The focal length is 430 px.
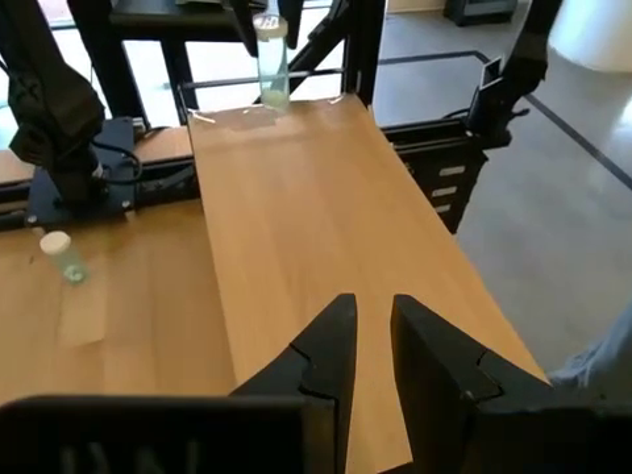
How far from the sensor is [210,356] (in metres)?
0.440

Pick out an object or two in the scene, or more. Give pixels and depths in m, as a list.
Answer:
- greenish bottle [62,254]: 0.463 m

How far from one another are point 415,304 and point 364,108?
0.431 meters

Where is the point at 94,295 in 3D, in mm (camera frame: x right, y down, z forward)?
(-248, 66, 487)

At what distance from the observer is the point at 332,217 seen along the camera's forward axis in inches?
14.71

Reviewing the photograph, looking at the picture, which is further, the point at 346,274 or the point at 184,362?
the point at 184,362

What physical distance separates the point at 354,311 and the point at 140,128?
2.214 ft

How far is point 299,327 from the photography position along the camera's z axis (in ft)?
0.986

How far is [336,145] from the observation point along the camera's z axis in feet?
1.454

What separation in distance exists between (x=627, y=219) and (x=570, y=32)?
1660 millimetres

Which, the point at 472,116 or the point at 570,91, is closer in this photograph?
the point at 472,116

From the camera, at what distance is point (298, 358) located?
70mm

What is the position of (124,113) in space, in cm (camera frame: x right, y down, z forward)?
(-43.7, -28.2, 99.6)

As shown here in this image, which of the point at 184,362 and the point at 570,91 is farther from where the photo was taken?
the point at 570,91

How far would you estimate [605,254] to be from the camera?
5.470 ft

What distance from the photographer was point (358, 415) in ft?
0.854

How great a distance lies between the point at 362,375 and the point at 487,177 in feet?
6.209

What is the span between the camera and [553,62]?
2830 millimetres
